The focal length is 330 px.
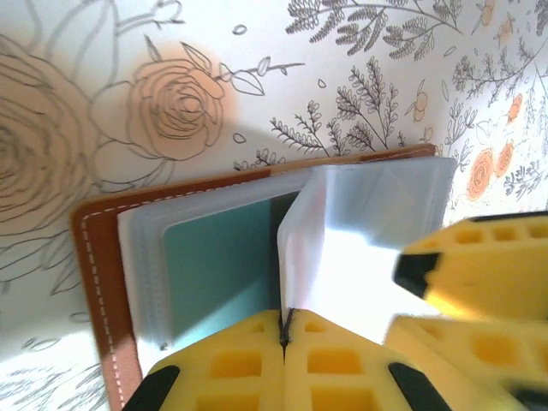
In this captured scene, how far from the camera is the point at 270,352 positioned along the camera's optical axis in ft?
0.221

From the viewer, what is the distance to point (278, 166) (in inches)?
4.51

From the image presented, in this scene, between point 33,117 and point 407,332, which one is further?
point 407,332

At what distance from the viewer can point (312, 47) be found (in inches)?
4.30

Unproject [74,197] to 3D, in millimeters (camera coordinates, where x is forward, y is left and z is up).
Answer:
(79, 48, 2)

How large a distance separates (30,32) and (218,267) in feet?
0.238

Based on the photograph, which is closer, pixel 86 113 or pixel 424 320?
pixel 86 113

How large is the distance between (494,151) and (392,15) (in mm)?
157

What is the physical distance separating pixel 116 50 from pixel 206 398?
7.5 centimetres

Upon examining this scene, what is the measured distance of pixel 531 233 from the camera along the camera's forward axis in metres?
0.120

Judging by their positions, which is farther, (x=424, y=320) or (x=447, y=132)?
(x=447, y=132)

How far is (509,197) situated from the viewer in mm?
289

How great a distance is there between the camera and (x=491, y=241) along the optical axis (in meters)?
0.120

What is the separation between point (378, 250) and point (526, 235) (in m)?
0.055

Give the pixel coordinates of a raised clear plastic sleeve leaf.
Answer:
(301,241)

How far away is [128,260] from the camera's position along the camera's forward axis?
8.7 cm

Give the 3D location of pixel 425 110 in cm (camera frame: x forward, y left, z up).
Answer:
(16.3, -7.3, 4.7)

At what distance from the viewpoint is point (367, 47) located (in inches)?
4.93
